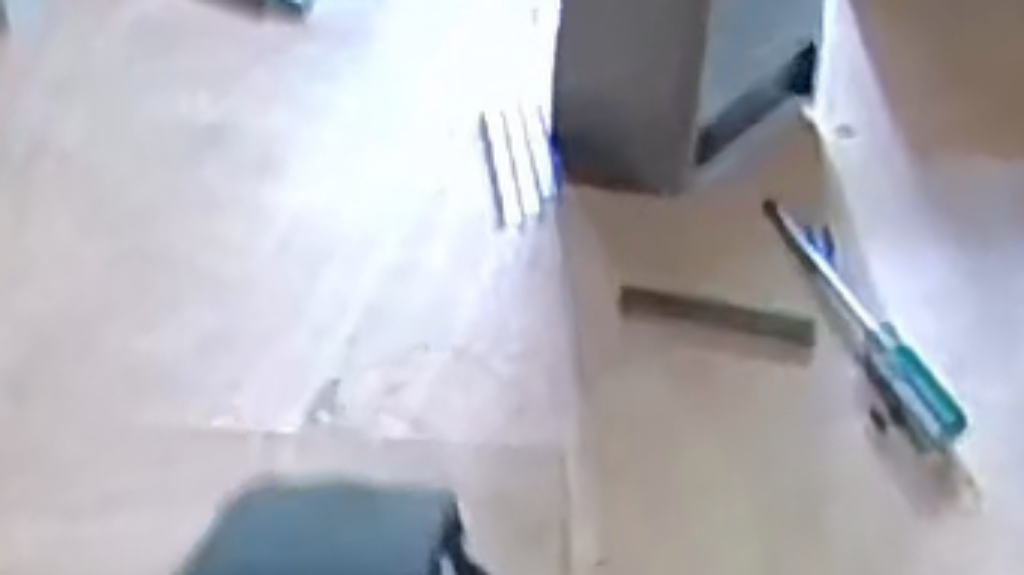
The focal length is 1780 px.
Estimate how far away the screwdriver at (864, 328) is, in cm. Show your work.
Edge pixels: (761, 207), (952, 447)
Actual size parallel to the image plane ≈ 17.3 cm
Size in the image = √((952 − 761)² + (447 − 207)²) = 307 px
Distance from the camera = focal length × actual size ÷ size in the image = 1780 × 17.3 ÷ 307 = 100.3 cm
